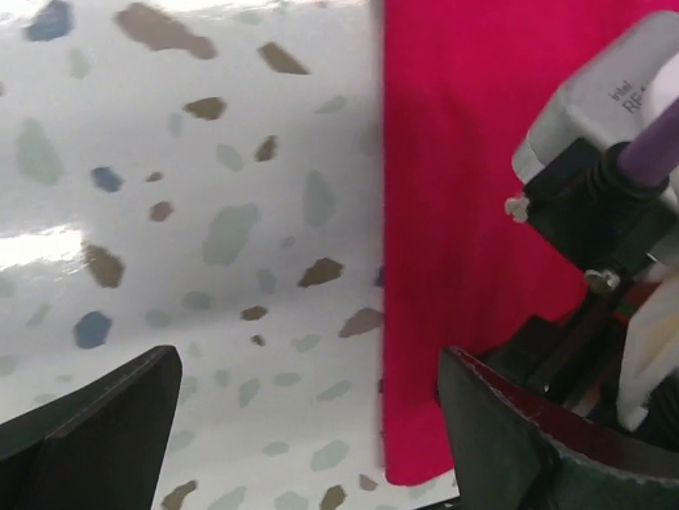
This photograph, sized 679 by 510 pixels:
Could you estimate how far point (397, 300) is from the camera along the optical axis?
0.729 ft

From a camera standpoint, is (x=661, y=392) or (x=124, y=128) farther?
(x=124, y=128)

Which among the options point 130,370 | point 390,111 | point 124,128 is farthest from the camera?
point 390,111

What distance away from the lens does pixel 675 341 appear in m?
0.127

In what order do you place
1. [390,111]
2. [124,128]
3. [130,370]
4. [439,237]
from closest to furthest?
[130,370] → [124,128] → [390,111] → [439,237]

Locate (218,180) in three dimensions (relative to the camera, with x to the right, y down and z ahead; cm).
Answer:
(-4.4, -2.7, 18.6)

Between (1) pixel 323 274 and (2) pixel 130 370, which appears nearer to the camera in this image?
(2) pixel 130 370

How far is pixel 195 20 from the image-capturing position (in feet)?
0.553

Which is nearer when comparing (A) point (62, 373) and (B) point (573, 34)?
(A) point (62, 373)

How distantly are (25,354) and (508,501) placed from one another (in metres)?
0.172

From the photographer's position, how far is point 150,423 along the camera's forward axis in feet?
0.397

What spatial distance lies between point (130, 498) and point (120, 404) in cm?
2.3

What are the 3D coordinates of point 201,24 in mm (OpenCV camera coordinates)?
(-45, -76, 169)

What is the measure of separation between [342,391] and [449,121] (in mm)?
124

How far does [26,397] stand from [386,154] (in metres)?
0.165

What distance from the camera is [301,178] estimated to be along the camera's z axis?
0.195m

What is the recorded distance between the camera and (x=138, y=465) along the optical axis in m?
0.113

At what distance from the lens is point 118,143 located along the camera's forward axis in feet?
0.566

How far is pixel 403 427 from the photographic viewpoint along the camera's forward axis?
9.60 inches

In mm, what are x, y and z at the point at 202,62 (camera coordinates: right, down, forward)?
(-46, -64, 173)

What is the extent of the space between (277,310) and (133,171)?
0.249ft

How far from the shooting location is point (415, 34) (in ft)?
0.620

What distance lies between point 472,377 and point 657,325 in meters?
0.056
